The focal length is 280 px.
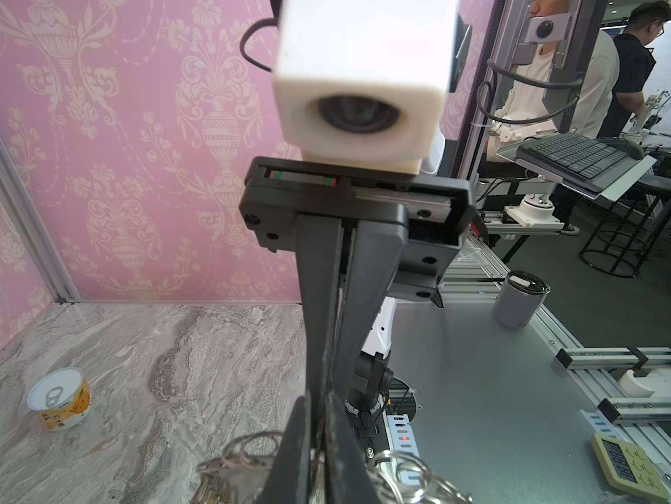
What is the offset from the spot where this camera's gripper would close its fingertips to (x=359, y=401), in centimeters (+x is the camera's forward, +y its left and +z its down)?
(40.4, -4.6, 19.3)

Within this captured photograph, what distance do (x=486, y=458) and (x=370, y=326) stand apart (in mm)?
539

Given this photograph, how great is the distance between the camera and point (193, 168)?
0.616 metres

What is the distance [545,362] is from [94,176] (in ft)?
3.551

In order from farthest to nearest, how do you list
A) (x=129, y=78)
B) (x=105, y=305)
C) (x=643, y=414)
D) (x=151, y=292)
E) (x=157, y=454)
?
1. (x=151, y=292)
2. (x=105, y=305)
3. (x=643, y=414)
4. (x=129, y=78)
5. (x=157, y=454)

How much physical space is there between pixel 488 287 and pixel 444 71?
925 mm

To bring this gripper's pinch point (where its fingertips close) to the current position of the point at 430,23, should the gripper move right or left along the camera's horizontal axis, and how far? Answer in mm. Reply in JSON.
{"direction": "right", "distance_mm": 22}

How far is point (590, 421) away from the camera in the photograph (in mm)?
560

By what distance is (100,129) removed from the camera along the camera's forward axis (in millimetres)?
558

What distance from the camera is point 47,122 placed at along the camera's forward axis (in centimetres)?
54.0

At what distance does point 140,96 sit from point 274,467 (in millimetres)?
693

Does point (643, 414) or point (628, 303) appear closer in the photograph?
point (643, 414)

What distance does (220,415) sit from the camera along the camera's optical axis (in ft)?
1.661

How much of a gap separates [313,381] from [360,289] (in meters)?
0.035

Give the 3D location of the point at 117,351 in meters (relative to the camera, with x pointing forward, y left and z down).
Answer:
(0.589, 0.478, 0.203)

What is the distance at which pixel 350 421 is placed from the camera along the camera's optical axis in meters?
0.514

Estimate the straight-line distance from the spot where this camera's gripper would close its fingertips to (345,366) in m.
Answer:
0.017

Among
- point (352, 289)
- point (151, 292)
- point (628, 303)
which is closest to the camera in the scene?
point (352, 289)

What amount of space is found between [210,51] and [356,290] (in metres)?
0.599

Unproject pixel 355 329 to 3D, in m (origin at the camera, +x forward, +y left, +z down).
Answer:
(0.105, -0.007, 0.027)

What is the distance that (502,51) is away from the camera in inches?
20.76

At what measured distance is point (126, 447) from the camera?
1.476ft

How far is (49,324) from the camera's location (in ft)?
2.077

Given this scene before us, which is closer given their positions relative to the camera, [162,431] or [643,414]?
[162,431]

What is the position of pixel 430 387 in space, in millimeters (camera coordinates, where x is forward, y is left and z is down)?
(588, -189, 254)

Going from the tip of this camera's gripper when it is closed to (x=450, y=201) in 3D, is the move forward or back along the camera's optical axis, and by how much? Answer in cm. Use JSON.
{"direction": "forward", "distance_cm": 3.1}

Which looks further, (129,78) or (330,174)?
(129,78)
